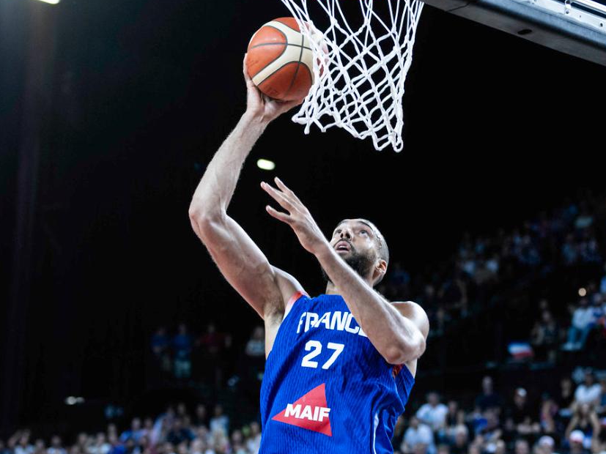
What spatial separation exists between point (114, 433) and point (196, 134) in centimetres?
593

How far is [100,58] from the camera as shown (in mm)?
18951

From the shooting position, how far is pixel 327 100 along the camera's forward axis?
5118 millimetres

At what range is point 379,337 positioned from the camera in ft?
12.1

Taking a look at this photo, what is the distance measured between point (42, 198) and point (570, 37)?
57.6 ft

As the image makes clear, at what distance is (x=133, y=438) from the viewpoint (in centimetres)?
1690

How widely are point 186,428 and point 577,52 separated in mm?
12927

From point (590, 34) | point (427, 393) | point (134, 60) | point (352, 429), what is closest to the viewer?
point (352, 429)

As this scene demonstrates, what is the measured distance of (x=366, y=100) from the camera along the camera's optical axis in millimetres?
5179

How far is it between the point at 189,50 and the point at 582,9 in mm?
14073

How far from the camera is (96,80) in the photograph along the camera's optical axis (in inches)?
769

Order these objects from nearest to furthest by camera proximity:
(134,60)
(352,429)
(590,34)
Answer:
1. (352,429)
2. (590,34)
3. (134,60)

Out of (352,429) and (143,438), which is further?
(143,438)

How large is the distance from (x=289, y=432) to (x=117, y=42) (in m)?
15.3

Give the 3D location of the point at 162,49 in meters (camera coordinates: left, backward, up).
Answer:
(2.43, -18.39, 3.06)

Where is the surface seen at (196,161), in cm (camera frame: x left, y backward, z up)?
(200, -1987, 122)

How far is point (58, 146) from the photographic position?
67.1ft

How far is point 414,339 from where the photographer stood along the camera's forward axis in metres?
3.78

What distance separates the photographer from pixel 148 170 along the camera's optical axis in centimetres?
2080

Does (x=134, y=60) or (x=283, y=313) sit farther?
(x=134, y=60)

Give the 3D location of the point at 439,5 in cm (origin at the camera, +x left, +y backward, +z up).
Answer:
(-54, -421, 88)

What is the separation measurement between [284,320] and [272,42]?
3.75 ft

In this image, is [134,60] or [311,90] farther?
[134,60]
